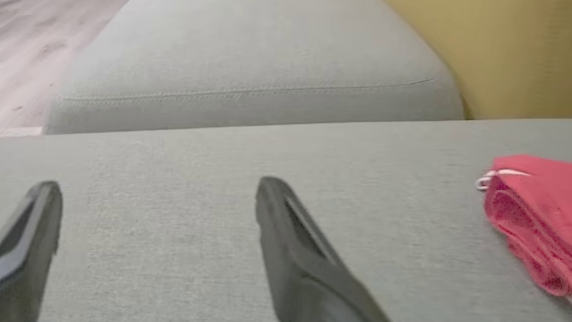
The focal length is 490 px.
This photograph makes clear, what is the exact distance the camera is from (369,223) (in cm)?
31.3

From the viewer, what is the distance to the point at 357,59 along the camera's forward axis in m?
0.673

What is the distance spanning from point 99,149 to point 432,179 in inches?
10.21

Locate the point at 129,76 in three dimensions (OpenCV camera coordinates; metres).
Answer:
(-0.213, -0.118, 0.646)

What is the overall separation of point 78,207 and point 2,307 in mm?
264

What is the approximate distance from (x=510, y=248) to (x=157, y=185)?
21.5 centimetres

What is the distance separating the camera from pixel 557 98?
61.6 centimetres

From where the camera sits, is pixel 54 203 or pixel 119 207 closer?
pixel 54 203

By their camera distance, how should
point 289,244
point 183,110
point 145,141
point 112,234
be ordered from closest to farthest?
point 289,244 < point 112,234 < point 145,141 < point 183,110

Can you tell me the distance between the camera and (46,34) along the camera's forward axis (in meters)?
2.167

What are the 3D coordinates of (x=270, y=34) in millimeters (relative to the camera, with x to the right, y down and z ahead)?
(-24, -183, 724)

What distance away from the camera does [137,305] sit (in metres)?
0.242

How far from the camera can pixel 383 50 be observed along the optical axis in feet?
2.294

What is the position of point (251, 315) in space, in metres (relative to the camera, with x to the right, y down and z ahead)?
(-0.017, 0.076, 0.244)

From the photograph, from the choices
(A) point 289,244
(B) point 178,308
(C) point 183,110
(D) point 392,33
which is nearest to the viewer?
(A) point 289,244

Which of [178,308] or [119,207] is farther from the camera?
[119,207]

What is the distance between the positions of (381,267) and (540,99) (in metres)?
0.427

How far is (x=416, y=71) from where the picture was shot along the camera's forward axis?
0.674 metres

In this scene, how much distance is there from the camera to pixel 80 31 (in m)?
2.203

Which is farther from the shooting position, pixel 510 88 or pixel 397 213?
pixel 510 88

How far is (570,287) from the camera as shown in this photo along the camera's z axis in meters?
0.253

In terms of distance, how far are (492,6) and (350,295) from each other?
2.131 ft

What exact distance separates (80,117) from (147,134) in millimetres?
233
